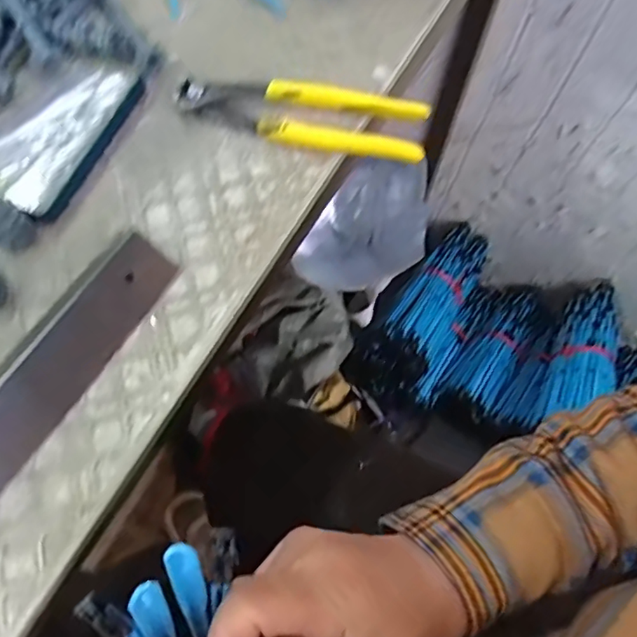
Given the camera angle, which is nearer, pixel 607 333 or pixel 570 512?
pixel 570 512

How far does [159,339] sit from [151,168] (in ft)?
0.40

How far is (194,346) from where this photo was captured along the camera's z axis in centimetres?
30.1

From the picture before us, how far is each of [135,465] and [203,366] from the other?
2.53 inches

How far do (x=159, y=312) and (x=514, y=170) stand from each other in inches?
30.29

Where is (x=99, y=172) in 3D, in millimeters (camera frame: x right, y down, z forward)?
(-143, -95, 348)

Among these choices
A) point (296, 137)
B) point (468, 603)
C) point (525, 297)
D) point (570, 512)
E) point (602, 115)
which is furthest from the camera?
point (525, 297)

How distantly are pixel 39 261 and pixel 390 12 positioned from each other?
12.51 inches

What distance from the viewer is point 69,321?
28.2 centimetres

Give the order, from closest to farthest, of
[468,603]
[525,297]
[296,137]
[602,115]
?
[468,603], [296,137], [602,115], [525,297]

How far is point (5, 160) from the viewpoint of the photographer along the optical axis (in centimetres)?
34.3

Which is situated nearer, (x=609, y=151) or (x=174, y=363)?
(x=174, y=363)

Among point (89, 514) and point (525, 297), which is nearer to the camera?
point (89, 514)

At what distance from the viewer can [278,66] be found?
1.285ft

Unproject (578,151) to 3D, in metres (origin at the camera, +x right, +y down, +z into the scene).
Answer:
(0.385, -0.247, 0.825)

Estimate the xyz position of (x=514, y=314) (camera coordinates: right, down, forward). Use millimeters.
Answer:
(375, -7, 1046)

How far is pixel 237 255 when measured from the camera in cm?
32.6

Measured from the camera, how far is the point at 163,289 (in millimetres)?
312

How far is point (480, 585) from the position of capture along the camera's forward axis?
238 millimetres

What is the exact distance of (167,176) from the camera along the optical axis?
0.35m

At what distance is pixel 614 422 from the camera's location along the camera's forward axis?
0.29 metres

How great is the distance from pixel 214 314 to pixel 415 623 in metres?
0.19

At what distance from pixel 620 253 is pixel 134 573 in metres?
1.01
